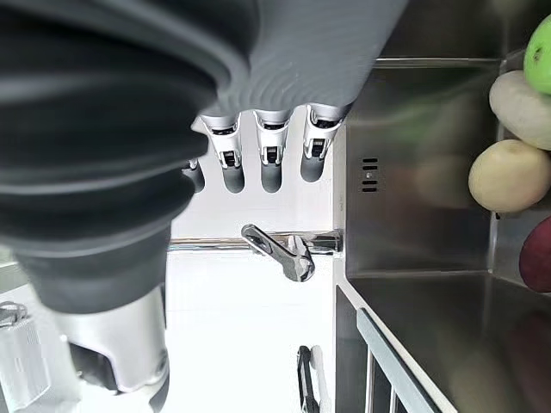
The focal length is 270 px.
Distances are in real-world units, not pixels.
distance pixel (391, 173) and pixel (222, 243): 0.272 m
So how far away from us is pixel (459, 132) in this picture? 0.364 m
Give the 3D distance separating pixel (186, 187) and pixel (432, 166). 0.413 m
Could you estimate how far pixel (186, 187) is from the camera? 0.068 m
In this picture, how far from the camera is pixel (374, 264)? 0.411 m
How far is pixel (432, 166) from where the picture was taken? 0.379 m
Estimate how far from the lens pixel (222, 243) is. 0.429 m
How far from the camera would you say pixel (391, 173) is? 0.387 m
